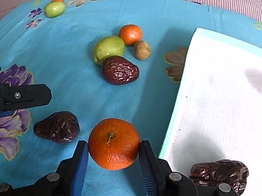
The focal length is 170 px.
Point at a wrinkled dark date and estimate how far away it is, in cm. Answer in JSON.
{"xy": [57, 127], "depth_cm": 16.3}
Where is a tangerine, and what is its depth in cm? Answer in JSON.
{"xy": [114, 143], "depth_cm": 10.9}
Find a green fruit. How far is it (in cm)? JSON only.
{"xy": [55, 9], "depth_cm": 32.7}
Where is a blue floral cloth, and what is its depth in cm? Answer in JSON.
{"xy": [63, 66], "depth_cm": 24.2}
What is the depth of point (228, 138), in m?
0.144
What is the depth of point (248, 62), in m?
0.186
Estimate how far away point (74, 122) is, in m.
0.167
